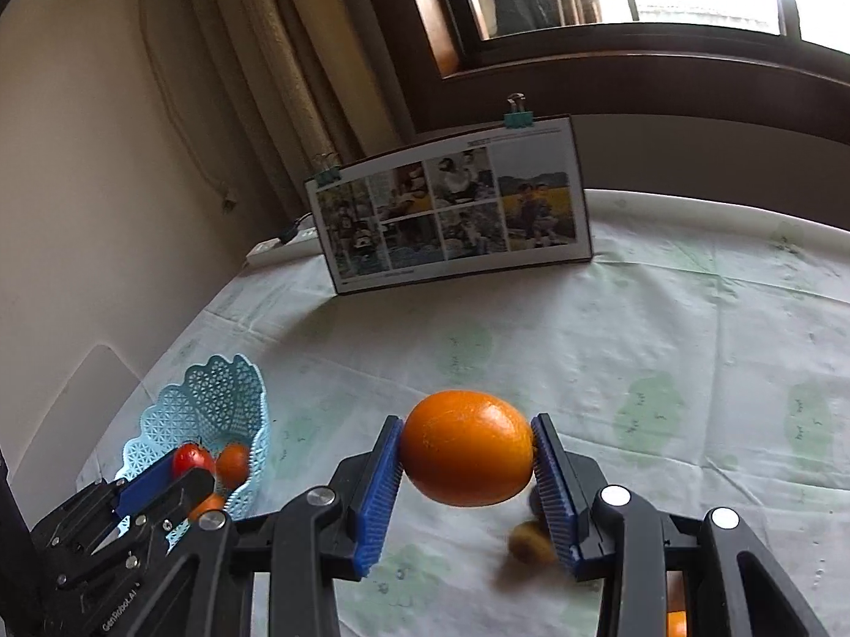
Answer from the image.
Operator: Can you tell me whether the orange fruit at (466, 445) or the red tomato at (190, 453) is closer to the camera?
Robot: The nearer one is the orange fruit.
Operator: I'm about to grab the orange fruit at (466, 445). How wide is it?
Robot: Probably around 39 mm.
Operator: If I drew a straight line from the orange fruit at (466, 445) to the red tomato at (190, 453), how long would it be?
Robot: Approximately 163 mm.
